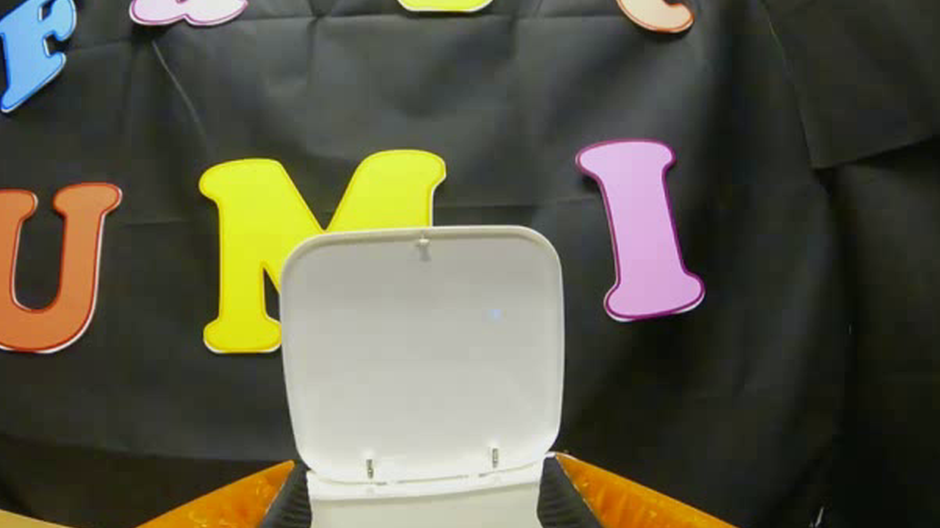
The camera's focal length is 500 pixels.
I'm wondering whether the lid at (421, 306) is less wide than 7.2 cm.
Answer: Nope
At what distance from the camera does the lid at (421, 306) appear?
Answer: About 30.3 cm
